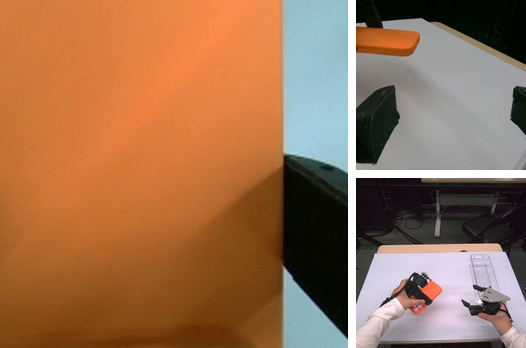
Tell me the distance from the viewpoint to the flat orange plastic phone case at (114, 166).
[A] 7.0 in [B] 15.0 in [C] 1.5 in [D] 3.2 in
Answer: D
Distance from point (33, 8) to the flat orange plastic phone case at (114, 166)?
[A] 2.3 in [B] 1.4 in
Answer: B
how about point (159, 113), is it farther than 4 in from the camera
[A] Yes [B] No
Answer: B
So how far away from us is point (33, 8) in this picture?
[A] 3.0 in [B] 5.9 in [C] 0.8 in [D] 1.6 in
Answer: A
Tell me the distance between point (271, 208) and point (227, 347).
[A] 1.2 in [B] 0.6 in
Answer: A
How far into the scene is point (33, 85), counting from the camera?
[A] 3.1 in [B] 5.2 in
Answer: A
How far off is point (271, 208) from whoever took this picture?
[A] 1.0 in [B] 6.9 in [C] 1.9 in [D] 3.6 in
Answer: D
